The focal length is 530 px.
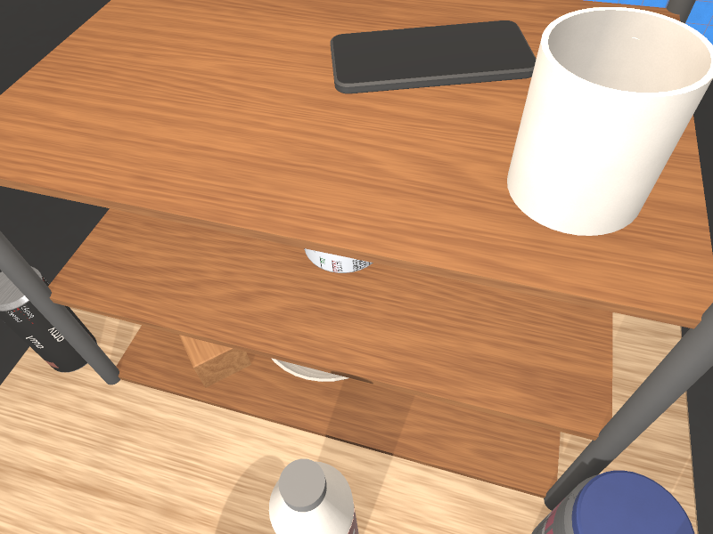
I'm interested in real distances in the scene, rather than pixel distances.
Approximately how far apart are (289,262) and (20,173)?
21.5 cm

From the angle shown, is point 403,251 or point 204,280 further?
point 204,280

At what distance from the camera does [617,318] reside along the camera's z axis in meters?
0.611

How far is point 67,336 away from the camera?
0.503 m

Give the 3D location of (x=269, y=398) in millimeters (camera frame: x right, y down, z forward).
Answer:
(-92, 138, 560)

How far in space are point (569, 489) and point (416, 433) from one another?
0.487 feet

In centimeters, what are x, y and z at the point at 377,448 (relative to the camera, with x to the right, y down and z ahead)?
(2.1, 17.8, 52.3)

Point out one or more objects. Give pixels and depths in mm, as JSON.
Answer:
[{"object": "bottle", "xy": [312, 500], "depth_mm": 335}, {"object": "phone", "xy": [430, 57], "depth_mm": 382}, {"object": "mug", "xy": [600, 131], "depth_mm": 235}]

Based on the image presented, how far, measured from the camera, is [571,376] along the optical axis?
399 millimetres

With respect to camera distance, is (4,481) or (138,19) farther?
(4,481)

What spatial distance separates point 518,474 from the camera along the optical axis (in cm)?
50.2

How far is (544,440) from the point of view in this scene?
1.711ft

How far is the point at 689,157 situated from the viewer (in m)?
0.319

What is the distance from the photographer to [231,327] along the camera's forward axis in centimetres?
43.7

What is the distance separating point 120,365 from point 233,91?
1.183 feet

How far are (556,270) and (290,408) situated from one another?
359 millimetres

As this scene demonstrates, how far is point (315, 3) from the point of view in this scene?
0.456 meters

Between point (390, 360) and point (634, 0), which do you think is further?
point (634, 0)
